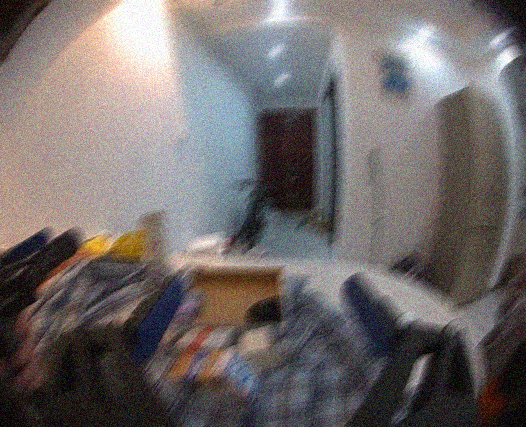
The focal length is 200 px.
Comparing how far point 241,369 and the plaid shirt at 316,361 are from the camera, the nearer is point 241,369.
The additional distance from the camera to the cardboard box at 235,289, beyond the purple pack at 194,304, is 0.3 feet.
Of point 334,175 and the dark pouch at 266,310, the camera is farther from point 334,175.
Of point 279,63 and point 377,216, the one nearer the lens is point 377,216.
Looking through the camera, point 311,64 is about 6.6 feet away.
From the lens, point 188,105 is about 4.6 feet away.
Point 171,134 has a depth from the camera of 4.1 feet.
